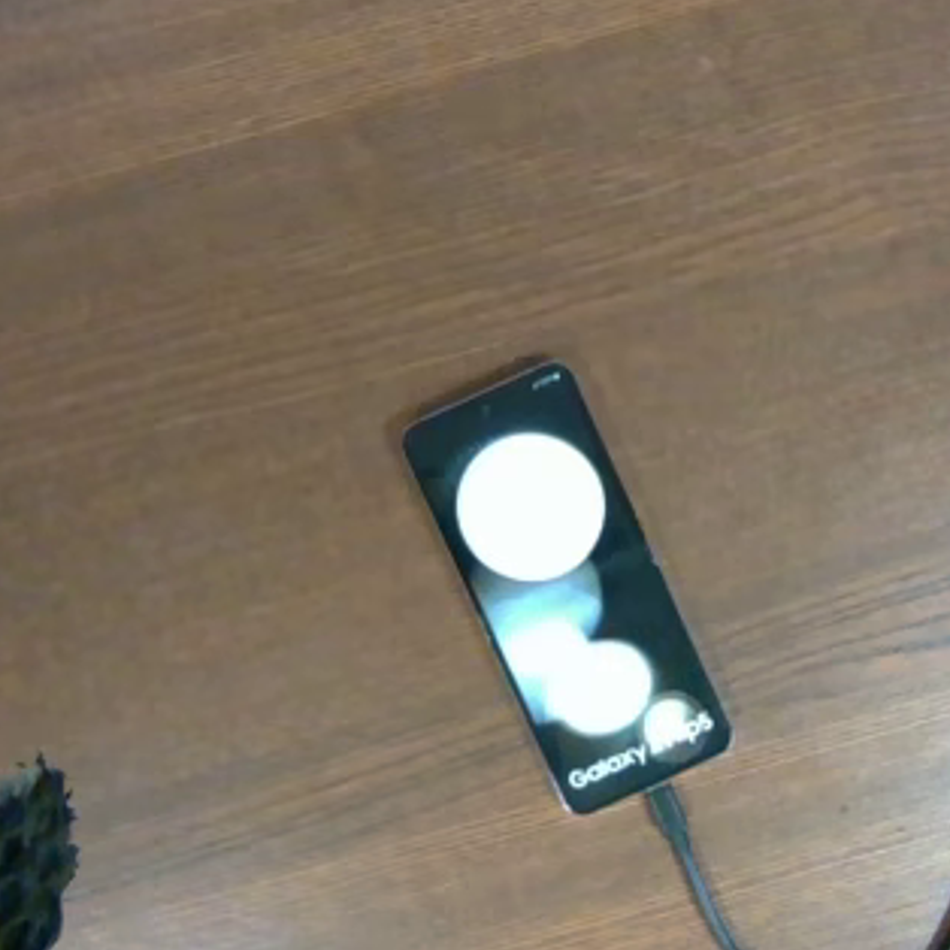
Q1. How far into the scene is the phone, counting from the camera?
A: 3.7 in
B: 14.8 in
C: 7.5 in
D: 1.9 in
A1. B: 14.8 in

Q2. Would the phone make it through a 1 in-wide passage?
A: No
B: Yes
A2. A: No

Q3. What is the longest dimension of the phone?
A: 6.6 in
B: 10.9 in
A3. A: 6.6 in

